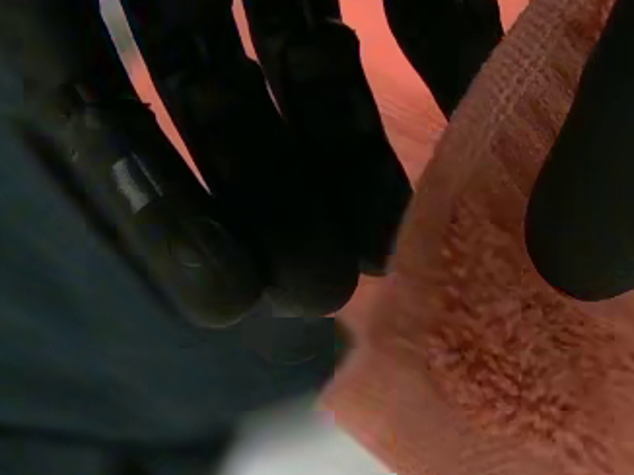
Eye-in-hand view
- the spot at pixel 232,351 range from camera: 0.25 metres
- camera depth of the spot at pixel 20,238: 0.27 metres
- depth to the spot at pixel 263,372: 0.26 metres
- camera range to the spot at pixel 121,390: 0.26 metres
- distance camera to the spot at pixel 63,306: 0.26 metres
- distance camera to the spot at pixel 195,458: 0.26 metres
